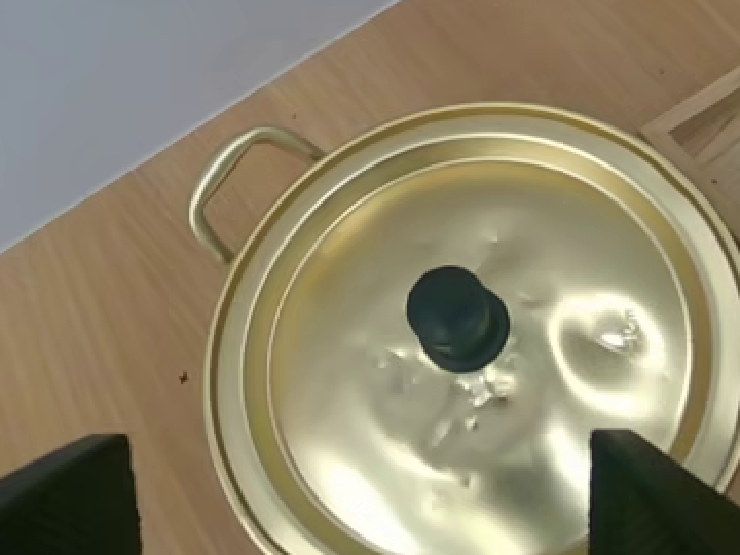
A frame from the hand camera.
The camera sees the black knob at pixel (457, 315) at a depth of twenty-two centimetres.
As for the point at (373, 77) and the lid at pixel (576, 331), the farther away is the point at (373, 77).
Out of the point at (506, 514) and the point at (3, 397), the one further from the camera is the point at (3, 397).
Relative to the camera, the point at (323, 122) sits at a depth of thirty-eight centimetres.
The range from the camera to the point at (247, 93) is forty centimetres.
